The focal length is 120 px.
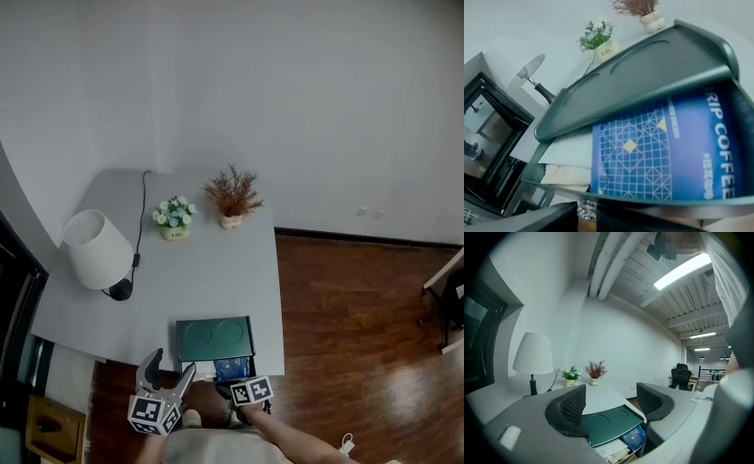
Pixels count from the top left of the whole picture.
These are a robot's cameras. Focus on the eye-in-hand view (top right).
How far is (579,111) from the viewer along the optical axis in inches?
5.82

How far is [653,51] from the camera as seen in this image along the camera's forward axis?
14.2 cm

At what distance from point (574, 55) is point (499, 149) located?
147.5 cm

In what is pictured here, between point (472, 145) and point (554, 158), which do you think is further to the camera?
point (472, 145)

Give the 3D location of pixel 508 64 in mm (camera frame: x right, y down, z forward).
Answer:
(-322, -191, 328)

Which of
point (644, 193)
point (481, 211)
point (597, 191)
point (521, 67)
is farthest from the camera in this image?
point (481, 211)

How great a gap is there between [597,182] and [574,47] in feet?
4.01

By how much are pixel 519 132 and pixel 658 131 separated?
1.69m

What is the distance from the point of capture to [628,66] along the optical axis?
0.504ft

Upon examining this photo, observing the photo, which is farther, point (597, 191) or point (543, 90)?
point (543, 90)

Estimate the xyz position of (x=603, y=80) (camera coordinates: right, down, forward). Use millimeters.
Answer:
(-6, -47, 168)

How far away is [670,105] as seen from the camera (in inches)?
4.24

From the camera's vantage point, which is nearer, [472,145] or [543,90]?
[543,90]

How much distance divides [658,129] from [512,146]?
1663 millimetres

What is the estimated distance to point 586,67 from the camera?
2.586ft

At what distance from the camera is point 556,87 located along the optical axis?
959 millimetres

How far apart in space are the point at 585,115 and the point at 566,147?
53mm

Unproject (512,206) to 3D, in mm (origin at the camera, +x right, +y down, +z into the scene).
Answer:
(-800, 745, 654)

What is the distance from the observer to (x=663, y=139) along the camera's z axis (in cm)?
8.0

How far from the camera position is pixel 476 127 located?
3.274 feet

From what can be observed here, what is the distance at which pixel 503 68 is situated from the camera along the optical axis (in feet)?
1.08

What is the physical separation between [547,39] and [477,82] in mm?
694

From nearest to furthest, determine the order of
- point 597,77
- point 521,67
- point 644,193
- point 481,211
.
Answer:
1. point 644,193
2. point 597,77
3. point 521,67
4. point 481,211
